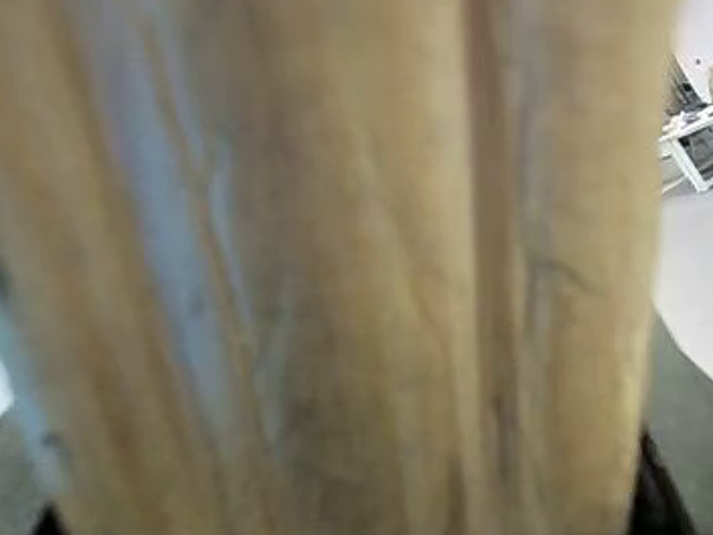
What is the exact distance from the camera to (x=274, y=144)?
4.4cm

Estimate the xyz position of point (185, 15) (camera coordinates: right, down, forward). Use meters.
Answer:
(-0.011, -0.017, 0.040)

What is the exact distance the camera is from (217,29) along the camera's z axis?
41mm

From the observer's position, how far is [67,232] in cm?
4.6

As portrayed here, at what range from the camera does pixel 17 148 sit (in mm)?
44

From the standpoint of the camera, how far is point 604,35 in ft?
0.140

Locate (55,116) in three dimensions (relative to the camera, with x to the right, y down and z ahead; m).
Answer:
(-0.021, -0.011, 0.043)

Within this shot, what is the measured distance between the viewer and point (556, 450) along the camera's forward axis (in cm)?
5.6

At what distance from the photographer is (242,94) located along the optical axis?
42mm

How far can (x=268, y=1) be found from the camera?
0.040m

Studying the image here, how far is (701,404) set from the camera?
0.064m

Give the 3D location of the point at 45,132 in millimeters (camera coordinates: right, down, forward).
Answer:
(-22, -10, 43)
